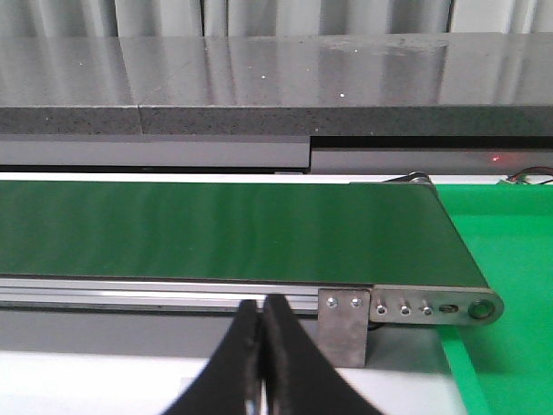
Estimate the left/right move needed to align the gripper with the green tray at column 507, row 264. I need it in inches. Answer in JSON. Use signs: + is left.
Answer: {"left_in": -8.8}
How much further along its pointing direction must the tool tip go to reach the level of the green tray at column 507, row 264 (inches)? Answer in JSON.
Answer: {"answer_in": 10.3}
